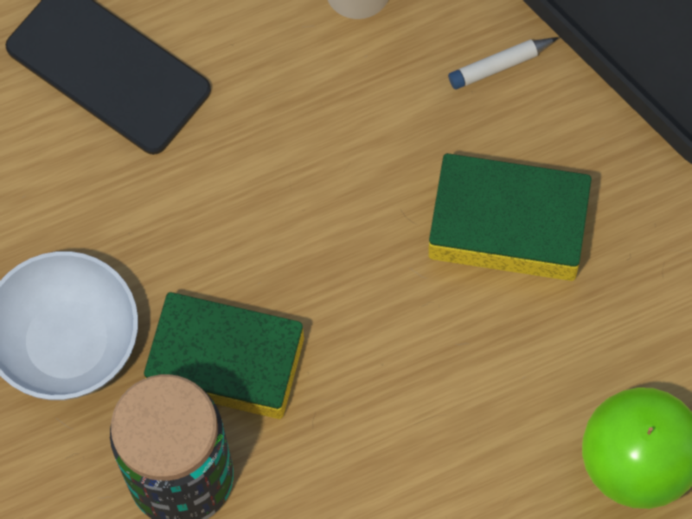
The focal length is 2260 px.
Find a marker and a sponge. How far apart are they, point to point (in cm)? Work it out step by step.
Marker: pixel (498, 62), depth: about 168.0 cm
Sponge: pixel (227, 353), depth: about 158.6 cm
Gap in the image plane: about 28.9 cm
Depth gap = 168.0 - 158.6 = 9.4 cm
Straight-line distance = sqrt(gap in the image plane^2 + depth gap^2) = sqrt(28.9^2 + 9.4^2) = 30.4 cm
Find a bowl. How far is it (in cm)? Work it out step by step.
Position in the image: (64, 325)
Opposite edges: (68, 252), (68, 399)
Apparent size = 399 - 252 = 147 px
True size: about 10.9 cm
Distance from the camera = focal length * true size / apparent size = 2260 * 10.9 / 147 = 167.6 cm
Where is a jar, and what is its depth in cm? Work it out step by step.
Position in the image: (171, 448)
Opposite edges: (117, 463), (225, 435)
Apparent size = sqrt((225 - 117)^2 + (463 - 435)^2) = 112 px
True size: about 7.3 cm
Distance from the camera = focal length * true size / apparent size = 2260 * 7.3 / 112 = 147.3 cm
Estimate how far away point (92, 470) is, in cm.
159.2
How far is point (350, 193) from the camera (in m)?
1.661
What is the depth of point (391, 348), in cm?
161.9
